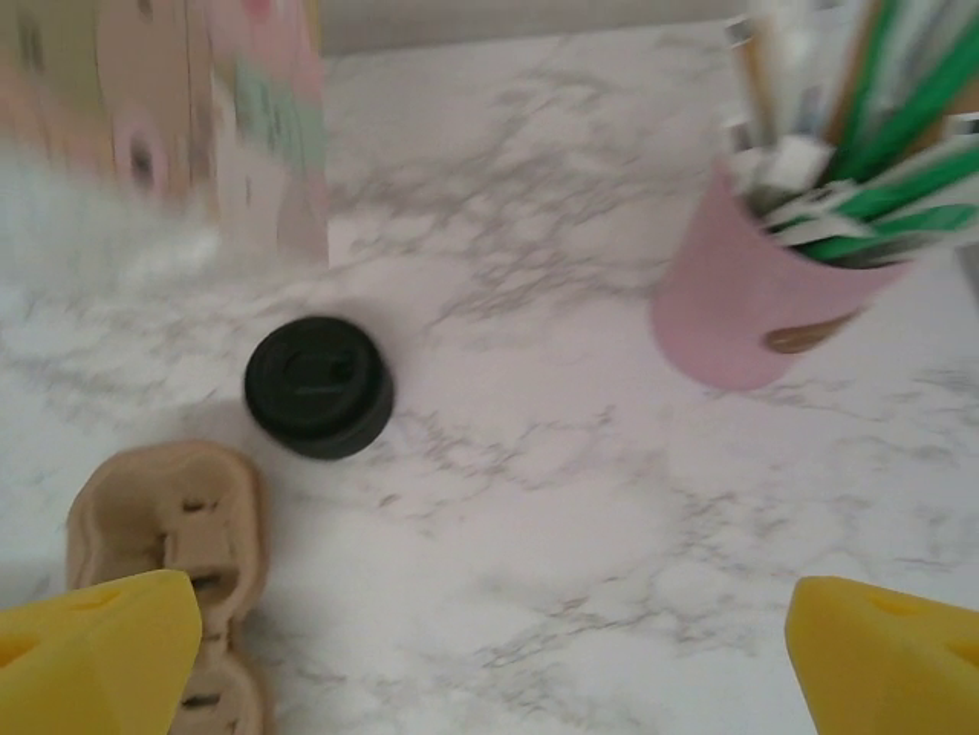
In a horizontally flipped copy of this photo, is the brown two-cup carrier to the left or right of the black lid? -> right
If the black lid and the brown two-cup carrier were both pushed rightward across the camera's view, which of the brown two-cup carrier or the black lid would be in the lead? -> the black lid
